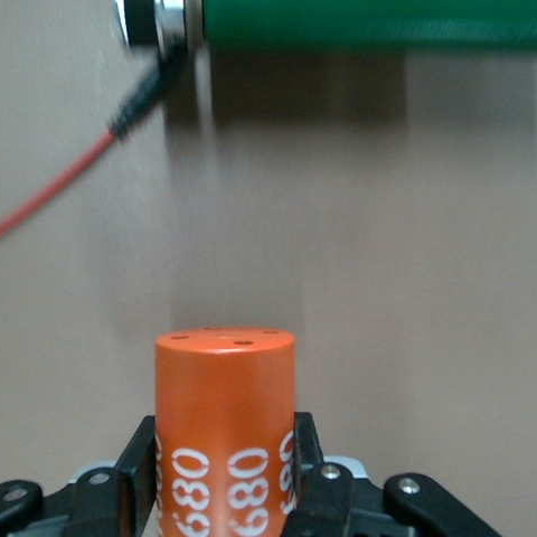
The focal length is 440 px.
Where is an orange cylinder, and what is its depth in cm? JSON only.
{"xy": [223, 379], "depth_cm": 11.6}
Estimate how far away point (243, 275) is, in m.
0.20
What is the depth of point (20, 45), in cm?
19.2
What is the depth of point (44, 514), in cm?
10.7
